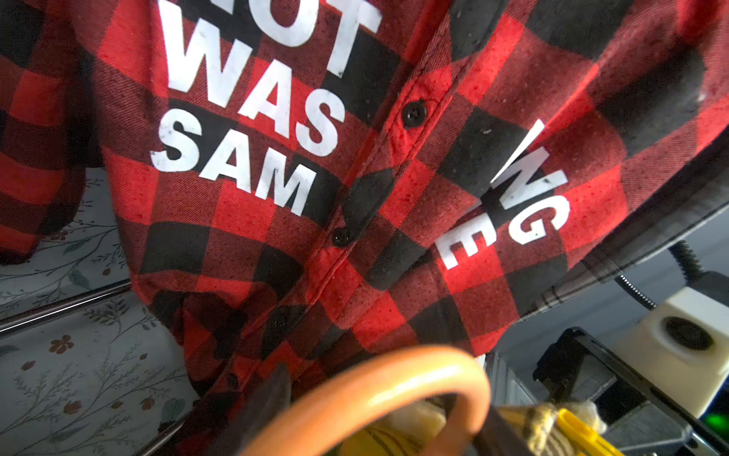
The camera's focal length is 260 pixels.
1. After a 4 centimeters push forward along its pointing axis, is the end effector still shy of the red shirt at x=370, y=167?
Yes
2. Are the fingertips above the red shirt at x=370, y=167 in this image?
No
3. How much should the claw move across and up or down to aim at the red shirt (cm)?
right by 0.4, then up by 4.9
